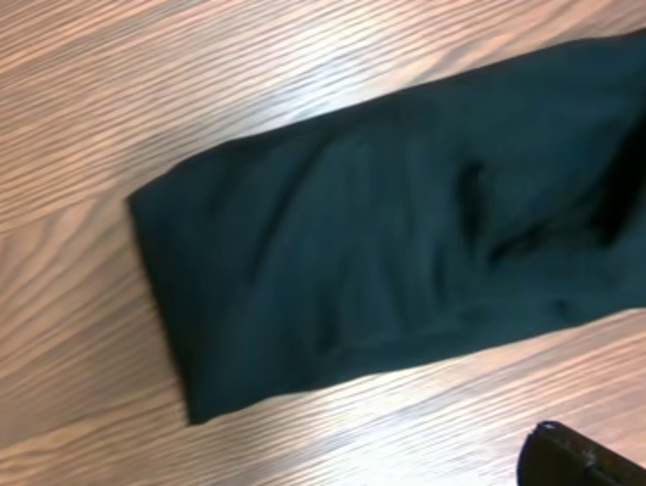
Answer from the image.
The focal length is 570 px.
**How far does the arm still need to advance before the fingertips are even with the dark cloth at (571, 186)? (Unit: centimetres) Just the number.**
24.9

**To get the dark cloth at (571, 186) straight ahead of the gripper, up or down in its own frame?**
down

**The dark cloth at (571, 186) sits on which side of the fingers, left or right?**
right

